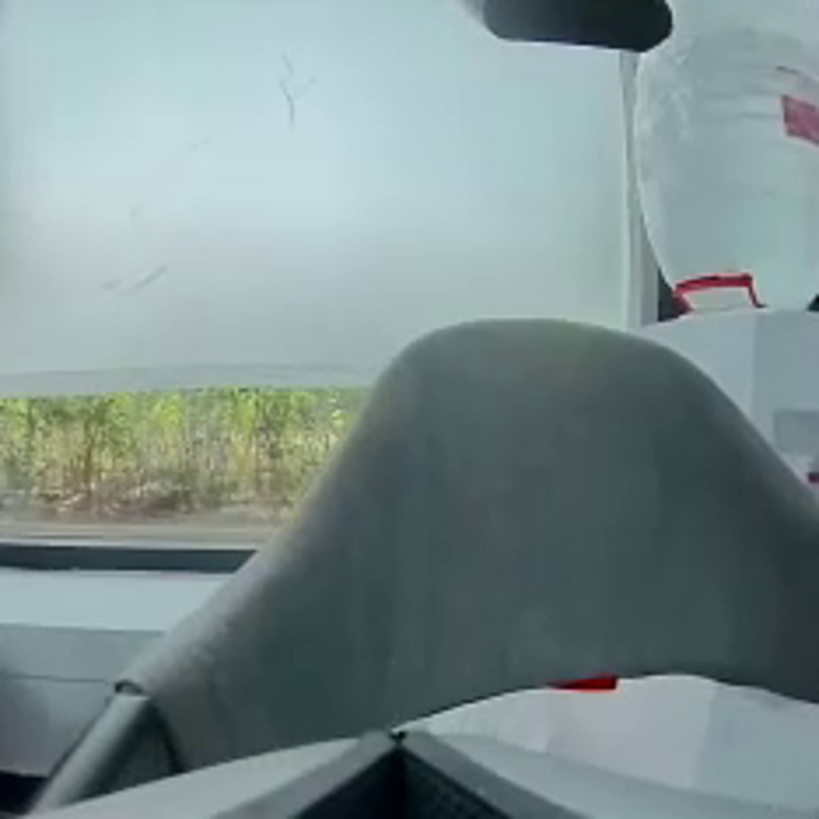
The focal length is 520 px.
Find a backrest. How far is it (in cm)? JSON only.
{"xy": [544, 516], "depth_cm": 35.6}
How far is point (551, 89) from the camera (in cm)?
106.0
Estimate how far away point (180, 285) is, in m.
1.03
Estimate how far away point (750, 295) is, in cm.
53.6
